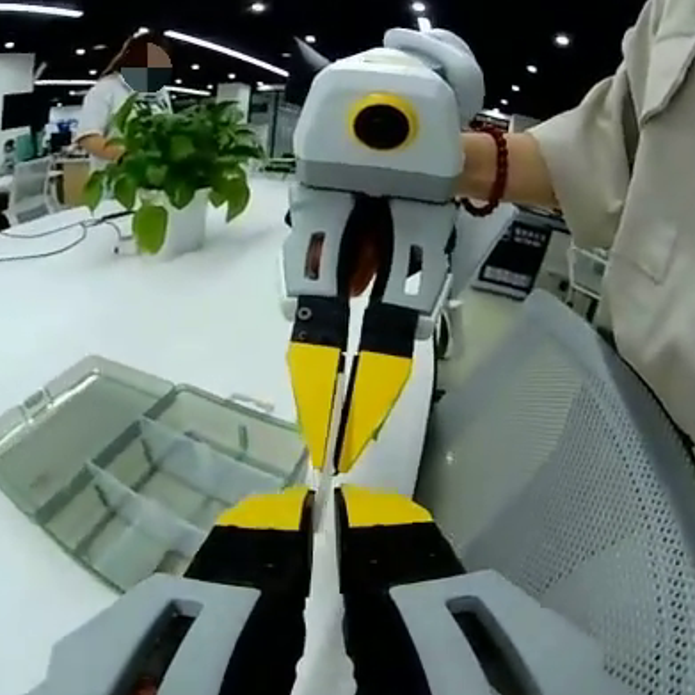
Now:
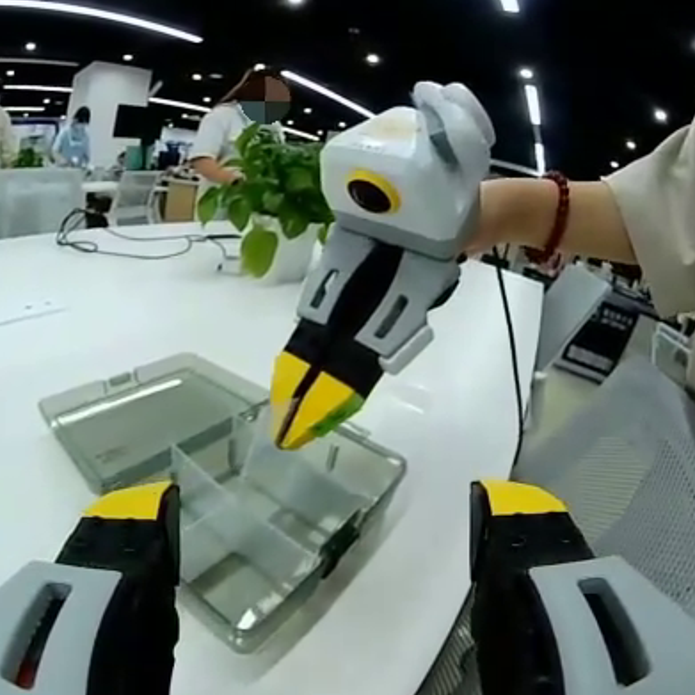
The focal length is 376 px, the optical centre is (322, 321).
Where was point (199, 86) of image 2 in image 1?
[84, 60]
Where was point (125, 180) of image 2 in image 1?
[19, 172]
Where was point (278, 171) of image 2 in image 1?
[159, 142]
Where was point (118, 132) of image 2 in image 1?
[6, 124]
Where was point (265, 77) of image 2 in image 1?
[147, 43]
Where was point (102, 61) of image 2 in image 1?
out of view
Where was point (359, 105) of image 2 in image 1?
[247, 54]
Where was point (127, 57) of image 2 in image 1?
[8, 45]
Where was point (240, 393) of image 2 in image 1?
[146, 389]
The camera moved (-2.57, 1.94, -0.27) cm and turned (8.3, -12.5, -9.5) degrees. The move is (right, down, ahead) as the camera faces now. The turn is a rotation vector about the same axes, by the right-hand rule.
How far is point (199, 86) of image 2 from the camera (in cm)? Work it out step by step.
Match in image 1: (84, 60)
Lens distortion: too large to triangulate
Estimated depth: about 498.9 cm
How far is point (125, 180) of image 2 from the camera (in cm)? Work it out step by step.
Match in image 1: (19, 172)
Lens distortion: too large to triangulate
Estimated depth: about 258.1 cm
